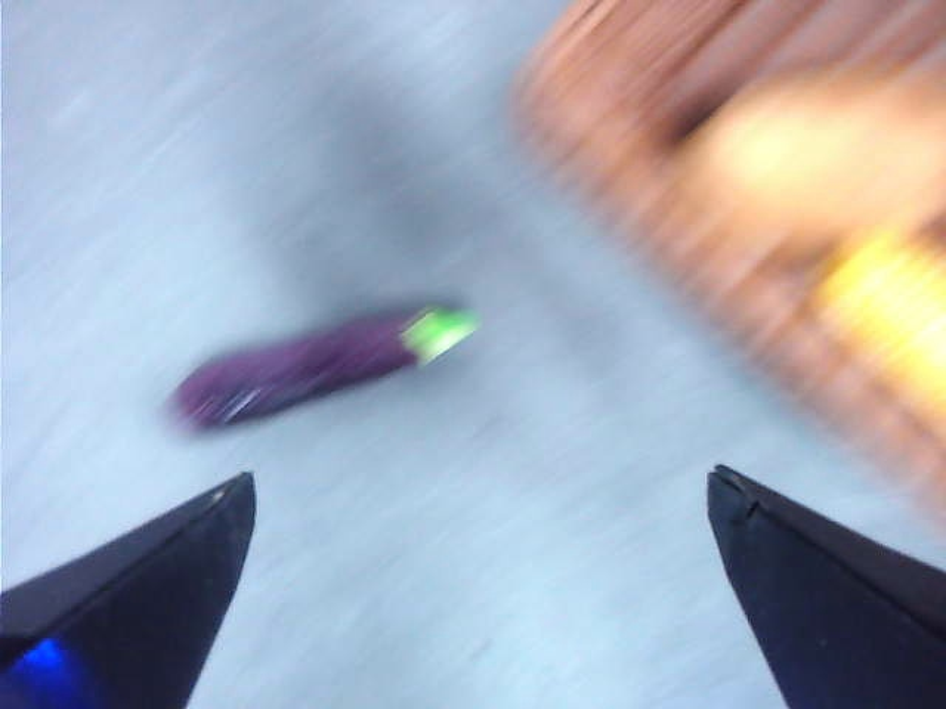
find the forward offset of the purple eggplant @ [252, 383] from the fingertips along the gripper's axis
Roughly 23.2 cm
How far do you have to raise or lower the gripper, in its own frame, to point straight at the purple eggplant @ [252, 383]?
7.5 cm down
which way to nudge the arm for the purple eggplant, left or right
Left
